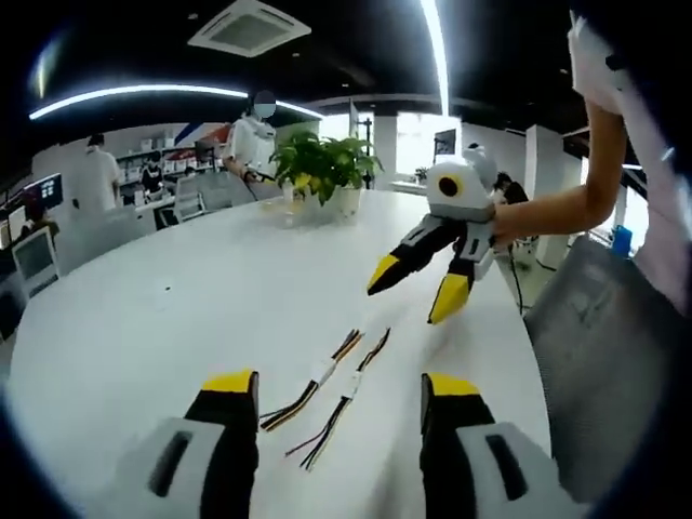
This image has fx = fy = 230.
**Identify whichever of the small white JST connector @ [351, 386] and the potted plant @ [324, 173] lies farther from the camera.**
The potted plant is deeper.

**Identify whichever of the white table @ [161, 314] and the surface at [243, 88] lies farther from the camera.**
The surface at [243, 88] is deeper.

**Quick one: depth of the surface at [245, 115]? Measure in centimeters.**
Roughly 121.9 cm.

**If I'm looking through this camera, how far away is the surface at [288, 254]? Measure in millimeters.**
The camera is 496 mm from the surface at [288, 254].

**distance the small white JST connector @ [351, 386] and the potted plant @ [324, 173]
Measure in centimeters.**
Looks like 61.8 cm.

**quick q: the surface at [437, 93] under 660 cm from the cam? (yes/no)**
Yes.

